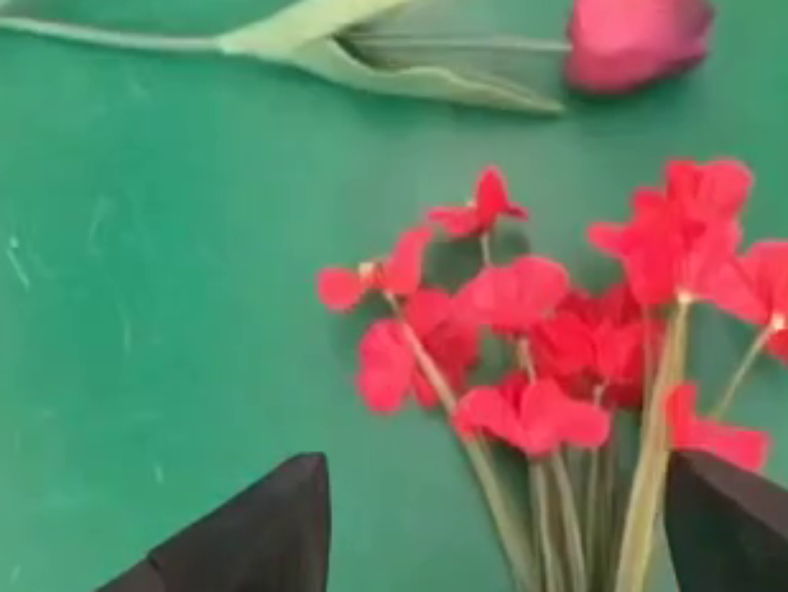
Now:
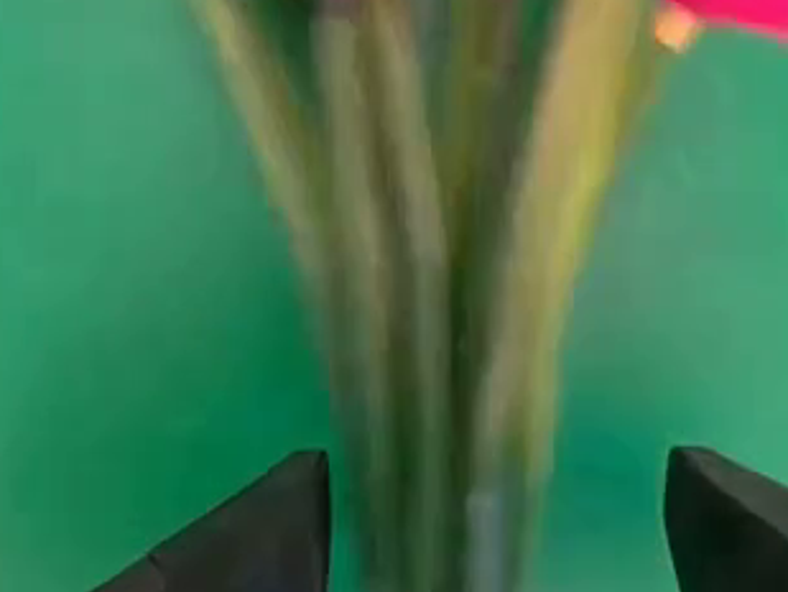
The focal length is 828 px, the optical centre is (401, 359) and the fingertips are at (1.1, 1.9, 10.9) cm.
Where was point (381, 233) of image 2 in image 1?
[556, 559]
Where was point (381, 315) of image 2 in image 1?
out of view
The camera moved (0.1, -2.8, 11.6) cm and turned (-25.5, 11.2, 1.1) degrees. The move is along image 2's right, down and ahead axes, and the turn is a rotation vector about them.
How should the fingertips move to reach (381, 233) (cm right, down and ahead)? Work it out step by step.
Match in image 1: (556, 559)
Lens distortion: too large to triangulate
Depth ≈ 10.0 cm
Right of the camera = (x - centre x) × depth / focal length = (381 - 401) × 10.0 / 828 = -0.2 cm
Down from the camera = (y - centre y) × depth / focal length = (233 - 359) × 10.0 / 828 = -1.5 cm
From the fingertips = (right, down, depth) - fingertips = (-0.2, -1.5, 10.0) - (1.1, 1.9, 10.9) = (-1.3, -3.4, -0.9) cm
Between the fingers? no
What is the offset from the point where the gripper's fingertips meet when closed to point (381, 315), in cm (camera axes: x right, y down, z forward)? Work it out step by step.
Match in image 1: out of view, so can't triangulate
Depth ≈ 10.1 cm
Right of the camera = (x - centre x) × depth / focal length = (381 - 401) × 10.1 / 828 = -0.2 cm
Down from the camera = (y - centre y) × depth / focal length = (315 - 359) × 10.1 / 828 = -0.5 cm
From the fingertips = (right, down, depth) - fingertips = (-0.2, -0.5, 10.1) - (1.1, 1.9, 10.9) = (-1.3, -2.4, -0.8) cm
Between the fingers? no
